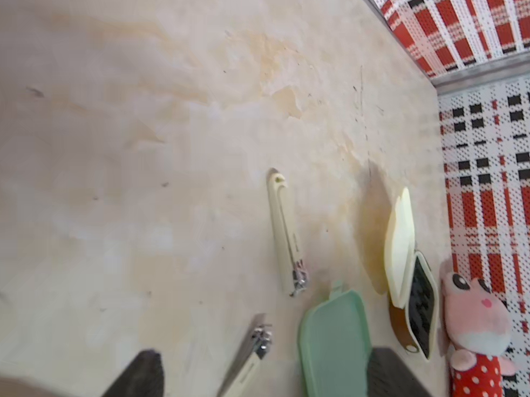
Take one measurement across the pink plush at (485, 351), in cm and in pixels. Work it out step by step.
Actual size ≈ 7.8 cm
Edges: (452, 355), (505, 350)
Apparent size = √((505 − 452)² + (355 − 350)²) = 53 px
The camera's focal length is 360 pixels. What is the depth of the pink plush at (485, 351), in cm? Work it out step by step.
Distance from the camera = focal length × actual size / apparent size = 360 × 7.8 / 53 = 53.0 cm
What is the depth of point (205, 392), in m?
0.211
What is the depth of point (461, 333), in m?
0.550
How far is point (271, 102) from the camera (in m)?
0.300
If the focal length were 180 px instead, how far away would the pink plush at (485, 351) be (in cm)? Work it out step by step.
Distance from the camera = focal length × actual size / apparent size = 180 × 7.8 / 53 = 26.5 cm
